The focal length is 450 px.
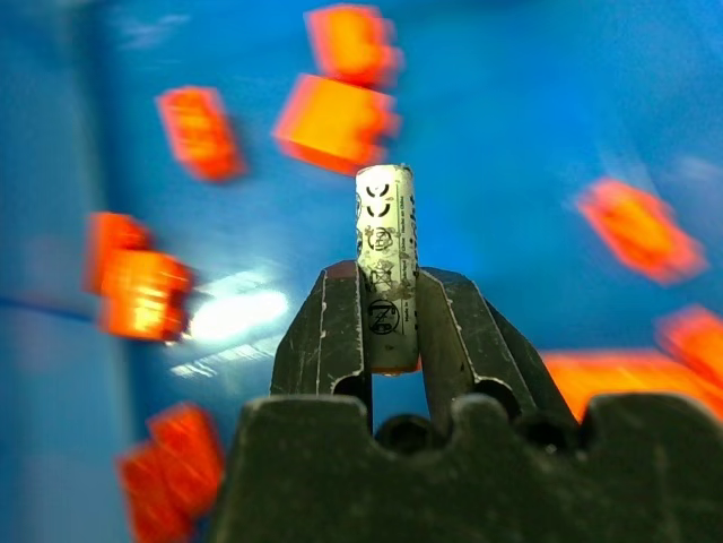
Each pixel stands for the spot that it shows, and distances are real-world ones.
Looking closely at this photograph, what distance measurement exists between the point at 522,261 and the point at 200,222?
119mm

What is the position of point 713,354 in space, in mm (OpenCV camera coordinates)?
(109, 26, 135)

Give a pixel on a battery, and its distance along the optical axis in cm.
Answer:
[384, 266], 10.0 cm

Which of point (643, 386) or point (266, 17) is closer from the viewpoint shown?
point (643, 386)

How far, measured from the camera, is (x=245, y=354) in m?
0.153

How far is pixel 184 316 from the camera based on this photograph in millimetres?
158

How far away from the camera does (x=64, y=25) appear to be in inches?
7.43

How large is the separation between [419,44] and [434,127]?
4.1 centimetres

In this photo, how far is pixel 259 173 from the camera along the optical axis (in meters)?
0.174

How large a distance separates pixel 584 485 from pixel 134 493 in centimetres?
12.4

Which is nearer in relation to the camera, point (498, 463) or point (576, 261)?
point (498, 463)

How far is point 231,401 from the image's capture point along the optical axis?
0.147m

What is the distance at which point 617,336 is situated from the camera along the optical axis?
14.3cm

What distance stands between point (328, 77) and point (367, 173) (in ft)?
0.302

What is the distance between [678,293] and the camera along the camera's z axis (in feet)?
0.474

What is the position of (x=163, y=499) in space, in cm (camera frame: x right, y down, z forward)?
(-5.5, 6.6, 12.7)

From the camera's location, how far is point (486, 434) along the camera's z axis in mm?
56

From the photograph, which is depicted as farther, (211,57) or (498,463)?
(211,57)
